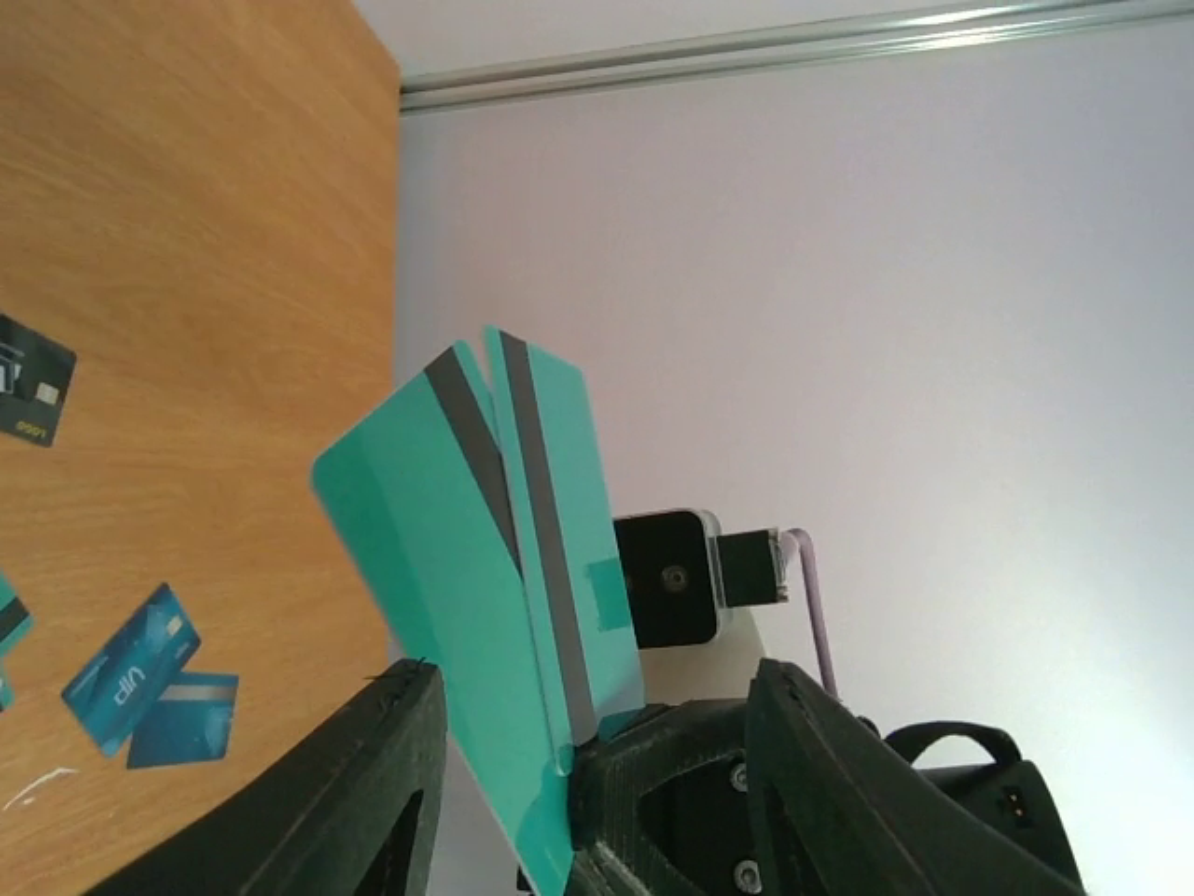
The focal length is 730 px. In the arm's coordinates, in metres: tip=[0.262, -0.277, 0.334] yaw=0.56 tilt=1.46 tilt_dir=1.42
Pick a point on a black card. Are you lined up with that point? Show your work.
Black card: at (34, 364)
Spot straight below the gripper: left of the picture
Offset right in the picture: about 0.163 m
Offset up in the picture: about 0.167 m
Picture right, in the arm's axes = (cos(yaw), sin(yaw)) = (cos(0.56), sin(0.56)) = (0.847, 0.531)
Picture up, in the arm's axes = (-sin(yaw), cos(yaw)) = (-0.531, 0.847)
Move = offset right * picture right + offset up * picture up = 0.163 * (0.847, 0.531) + 0.167 * (-0.531, 0.847) = (0.049, 0.228) m
Target = tip + move = (0.262, -0.277) + (0.049, 0.228) = (0.311, -0.049) m
Distance to move = sqrt(0.049^2 + 0.228^2) = 0.233 m
Lined up (within 0.02 m)? 0.233 >= 0.02, so no
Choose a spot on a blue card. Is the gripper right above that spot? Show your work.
Blue card: at (125, 676)
Spot straight below the gripper: left of the picture
Offset right in the picture: about 0.276 m
Offset up in the picture: about 0.029 m
Picture right, in the arm's axes = (cos(yaw), sin(yaw)) = (cos(0.56), sin(0.56)) = (0.847, 0.531)
Picture up, in the arm's axes = (-sin(yaw), cos(yaw)) = (-0.531, 0.847)
Move = offset right * picture right + offset up * picture up = 0.276 * (0.847, 0.531) + 0.029 * (-0.531, 0.847) = (0.218, 0.171) m
Target = tip + move = (0.262, -0.277) + (0.218, 0.171) = (0.480, -0.106) m
Distance to move = sqrt(0.218^2 + 0.171^2) = 0.277 m
Lined up (within 0.02 m)? 0.277 >= 0.02, so no
